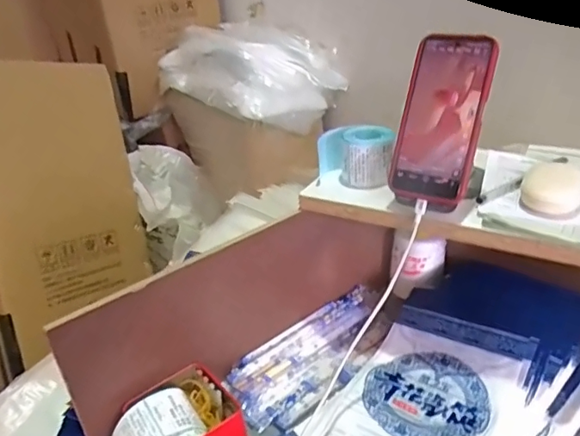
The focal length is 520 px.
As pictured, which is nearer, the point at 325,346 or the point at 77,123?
the point at 325,346

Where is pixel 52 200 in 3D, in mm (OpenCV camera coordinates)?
(-487, -36, 1068)

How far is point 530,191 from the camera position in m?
0.52

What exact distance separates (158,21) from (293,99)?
1.625ft

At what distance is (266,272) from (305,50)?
33.92 inches

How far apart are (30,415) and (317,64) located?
0.97 metres

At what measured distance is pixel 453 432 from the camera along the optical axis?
0.50 m

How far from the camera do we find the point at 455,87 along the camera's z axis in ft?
1.69

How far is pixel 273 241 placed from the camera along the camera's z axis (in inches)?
23.82

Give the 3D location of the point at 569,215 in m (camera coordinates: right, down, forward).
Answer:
(0.271, -0.002, 0.503)

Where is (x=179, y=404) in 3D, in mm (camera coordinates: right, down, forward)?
(-112, 189, 526)

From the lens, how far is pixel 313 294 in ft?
2.22

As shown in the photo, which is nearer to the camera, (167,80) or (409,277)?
(409,277)

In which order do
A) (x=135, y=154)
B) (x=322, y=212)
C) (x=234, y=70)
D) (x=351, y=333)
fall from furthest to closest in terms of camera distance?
1. (x=135, y=154)
2. (x=234, y=70)
3. (x=351, y=333)
4. (x=322, y=212)

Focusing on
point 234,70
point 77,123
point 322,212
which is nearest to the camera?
point 322,212

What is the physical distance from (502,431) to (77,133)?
3.129 feet

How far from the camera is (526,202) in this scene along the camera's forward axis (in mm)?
518

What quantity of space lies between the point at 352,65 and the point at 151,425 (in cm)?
163.2

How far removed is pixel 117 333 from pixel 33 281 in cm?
66.1

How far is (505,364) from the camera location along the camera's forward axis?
552 millimetres

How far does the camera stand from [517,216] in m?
0.50

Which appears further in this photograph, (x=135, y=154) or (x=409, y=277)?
(x=135, y=154)

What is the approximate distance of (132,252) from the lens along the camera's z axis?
1242 mm
